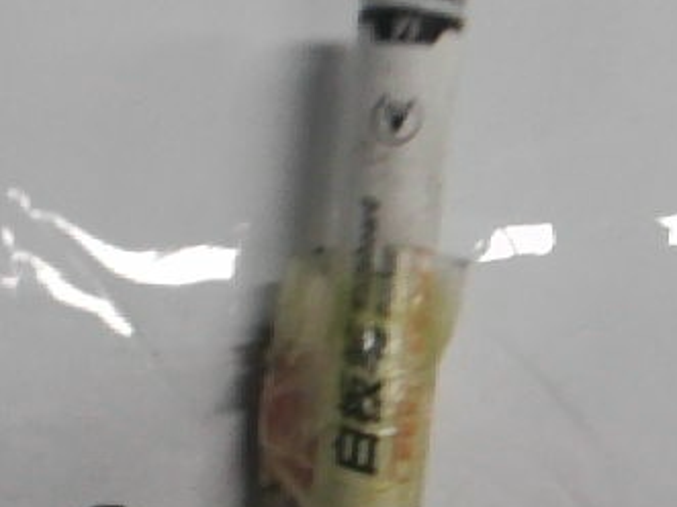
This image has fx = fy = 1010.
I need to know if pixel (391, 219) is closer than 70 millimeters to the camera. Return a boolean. false
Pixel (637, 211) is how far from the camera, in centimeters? That's 18.2 centimeters.
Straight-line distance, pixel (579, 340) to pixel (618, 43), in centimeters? It's about 5.4 centimeters.
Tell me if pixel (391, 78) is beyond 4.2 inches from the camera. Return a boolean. true
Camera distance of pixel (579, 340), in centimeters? It's about 18.0 centimeters away.
